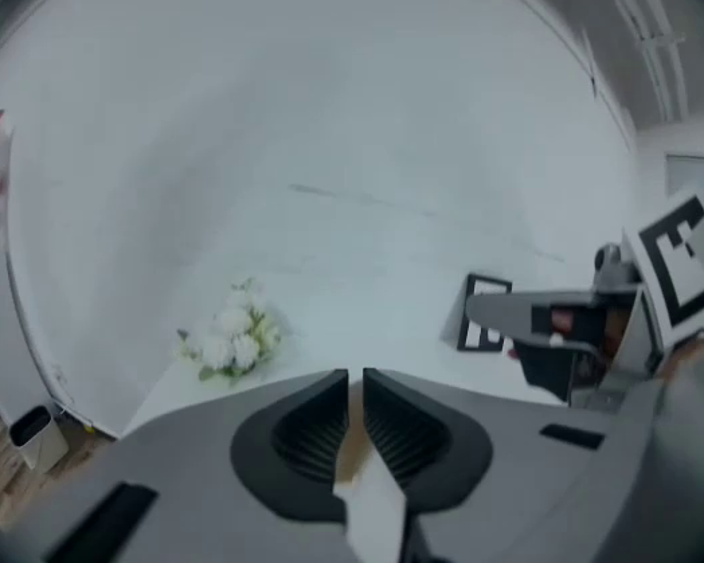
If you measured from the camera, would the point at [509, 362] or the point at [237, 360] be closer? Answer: the point at [237, 360]
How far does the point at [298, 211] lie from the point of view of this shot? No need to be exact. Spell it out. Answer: thirty-seven centimetres
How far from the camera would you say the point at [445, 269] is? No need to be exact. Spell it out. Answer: forty-nine centimetres
